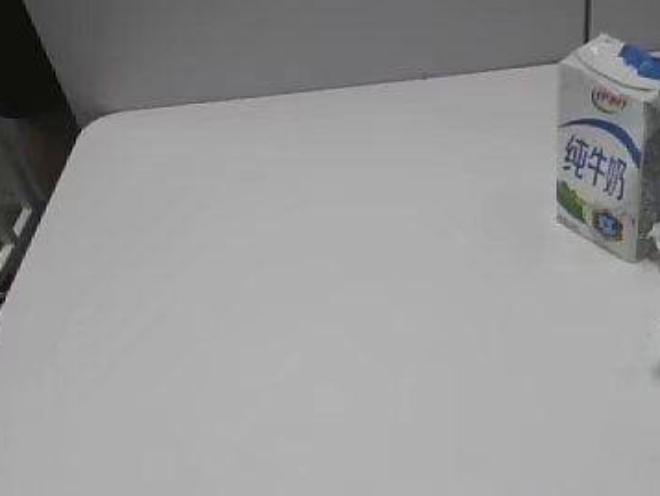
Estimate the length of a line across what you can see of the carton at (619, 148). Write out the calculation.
True size ≈ 11.4 cm
Opposite edges: (611, 251), (628, 44)
Size in the image = √((628 − 611)² + (251 − 44)²) = 208 px
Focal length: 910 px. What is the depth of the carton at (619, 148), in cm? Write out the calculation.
Distance from the camera = focal length × true size / size in the image = 910 × 11.4 / 208 = 49.9 cm
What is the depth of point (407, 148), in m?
0.64
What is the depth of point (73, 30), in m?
0.65
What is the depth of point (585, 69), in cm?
48.9
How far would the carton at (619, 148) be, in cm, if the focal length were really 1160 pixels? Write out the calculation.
Distance from the camera = focal length × true size / size in the image = 1160 × 11.4 / 208 = 63.6 cm
